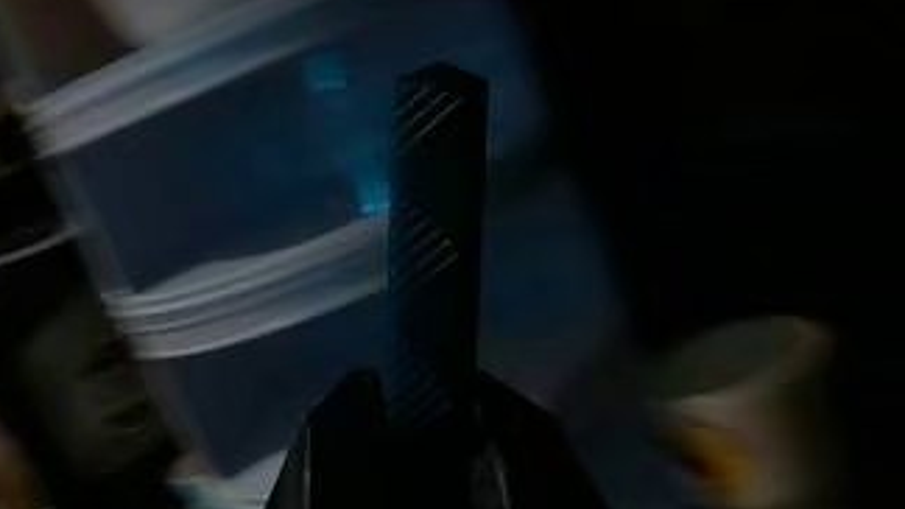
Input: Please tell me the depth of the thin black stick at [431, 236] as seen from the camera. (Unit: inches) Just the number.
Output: 3.7
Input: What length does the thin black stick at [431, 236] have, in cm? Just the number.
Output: 3.1
